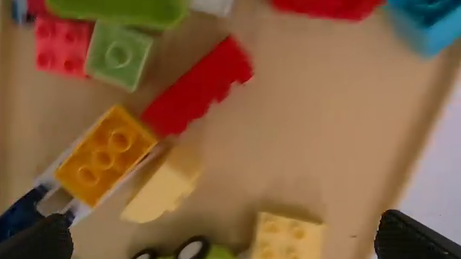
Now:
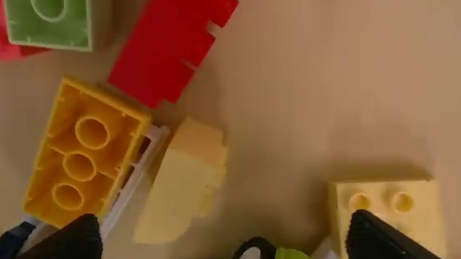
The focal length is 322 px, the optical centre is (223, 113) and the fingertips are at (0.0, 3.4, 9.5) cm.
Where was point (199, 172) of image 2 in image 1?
[178, 182]
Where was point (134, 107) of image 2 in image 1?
[150, 133]
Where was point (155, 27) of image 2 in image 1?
[180, 93]
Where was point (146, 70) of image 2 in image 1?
[166, 115]
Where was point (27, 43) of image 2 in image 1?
[94, 73]
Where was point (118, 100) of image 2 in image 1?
[143, 126]
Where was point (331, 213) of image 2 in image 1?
[254, 232]
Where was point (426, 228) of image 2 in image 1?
[308, 253]
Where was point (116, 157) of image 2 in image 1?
[126, 160]
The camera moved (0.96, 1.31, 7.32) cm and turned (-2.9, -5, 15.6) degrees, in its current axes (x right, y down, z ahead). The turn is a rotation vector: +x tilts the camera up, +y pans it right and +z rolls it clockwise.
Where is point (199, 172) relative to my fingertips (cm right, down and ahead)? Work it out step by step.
Same point in image 1: (178, 182)
Lens distortion: small
Corrected for the turn = (178, 182) rotated by (2.9, 5, -15.6) degrees = (224, 171)
Parallax in x = 224 - 199 = 25 px
Pixels from centre = 224 - 223 = 1 px
Depth = (focal length * move right - pixels from centre * move ahead) / parallax = (322 * 0.96 - 1 * 7.32) / 25 = (309.12 - 7.32) / 25 = 301.8 / 25 = 12.1 cm
Right of the camera = (x - centre x) * depth / focal length = (199 - 223) * 12.1 / 322 = -0.9 cm
Down from the camera = (y - centre y) * depth / focal length = (172 - 113) * 12.1 / 322 = 2.2 cm
From the fingertips = (right, down, depth) - fingertips = (-0.9, 2.2, 12.1) - (0.0, 3.4, 9.5) = (-0.9, -1.2, 2.6) cm
Would closing now pinch that exact spot? no
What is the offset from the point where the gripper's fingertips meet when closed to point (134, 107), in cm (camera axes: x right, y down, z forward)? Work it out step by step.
Same point in image 1: (150, 133)
Lens distortion: small
Corrected for the turn = (150, 133) rotated by (2.9, 5, -15.6) degrees = (185, 131)
Parallax in x = 185 - 134 = 51 px
Pixels from centre = 185 - 223 = -38 px
Depth = (focal length * move right - pixels from centre * move ahead) / parallax = (322 * 0.96 - (-38) * 7.32) / 51 = (309.12 - (-278.16)) / 51 = 587.28 / 51 = 11.5 cm
Right of the camera = (x - centre x) * depth / focal length = (134 - 223) * 11.5 / 322 = -3.2 cm
Down from the camera = (y - centre y) * depth / focal length = (107 - 113) * 11.5 / 322 = -0.2 cm
From the fingertips = (right, down, depth) - fingertips = (-3.2, -0.2, 11.5) - (0.0, 3.4, 9.5) = (-3.2, -3.6, 2.0) cm
Would closing now pinch that exact spot? no
